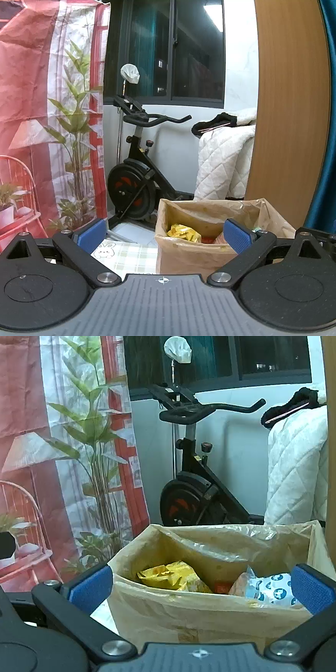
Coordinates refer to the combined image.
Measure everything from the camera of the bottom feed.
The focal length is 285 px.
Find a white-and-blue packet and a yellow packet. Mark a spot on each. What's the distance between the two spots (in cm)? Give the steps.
White-and-blue packet: pixel (269, 588), depth ≈ 34.4 cm
Yellow packet: pixel (170, 576), depth ≈ 43.5 cm
Gap in the image plane ≈ 13.7 cm
Depth gap = 43.5 - 34.4 = 9.1 cm
Total distance = √(gap in the image plane² + depth gap²) = √(13.7² + 9.1²) = 16.4 cm
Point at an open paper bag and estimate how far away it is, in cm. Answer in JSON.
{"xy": [202, 611], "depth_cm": 30.5}
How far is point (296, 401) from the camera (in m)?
0.979
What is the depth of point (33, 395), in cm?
86.7
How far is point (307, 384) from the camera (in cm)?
116.2
